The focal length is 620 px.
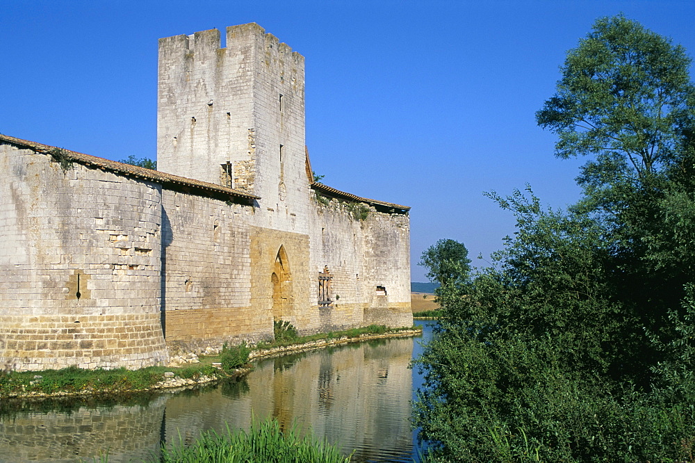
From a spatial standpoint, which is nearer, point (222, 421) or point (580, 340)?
point (580, 340)

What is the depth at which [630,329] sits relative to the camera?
313 inches

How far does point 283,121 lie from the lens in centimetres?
2391

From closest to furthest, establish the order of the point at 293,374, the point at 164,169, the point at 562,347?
1. the point at 562,347
2. the point at 293,374
3. the point at 164,169

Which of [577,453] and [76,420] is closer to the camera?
[577,453]

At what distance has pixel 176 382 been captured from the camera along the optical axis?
13.5 m

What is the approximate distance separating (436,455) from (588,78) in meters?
10.9

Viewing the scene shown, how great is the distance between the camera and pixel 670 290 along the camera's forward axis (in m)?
7.84

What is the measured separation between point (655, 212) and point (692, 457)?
345 centimetres

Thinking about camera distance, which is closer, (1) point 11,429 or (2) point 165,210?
(1) point 11,429

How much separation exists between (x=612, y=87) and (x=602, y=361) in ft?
31.4

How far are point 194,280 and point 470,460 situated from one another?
41.2 feet

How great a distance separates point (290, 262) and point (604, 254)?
16132 millimetres

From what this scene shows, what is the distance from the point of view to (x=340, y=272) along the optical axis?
94.8ft

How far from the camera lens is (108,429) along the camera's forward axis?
31.4 feet

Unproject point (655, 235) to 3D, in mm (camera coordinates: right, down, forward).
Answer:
(3836, 48, 7730)

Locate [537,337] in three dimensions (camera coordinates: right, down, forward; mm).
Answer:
(2616, 1459, 8531)

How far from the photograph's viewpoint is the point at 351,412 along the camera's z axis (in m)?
11.7

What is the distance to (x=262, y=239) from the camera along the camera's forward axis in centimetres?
2178

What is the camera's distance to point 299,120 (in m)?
25.2

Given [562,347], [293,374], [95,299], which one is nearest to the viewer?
[562,347]

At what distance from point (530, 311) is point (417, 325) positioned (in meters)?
26.7

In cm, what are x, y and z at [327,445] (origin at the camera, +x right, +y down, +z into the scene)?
(-21, 231, 670)
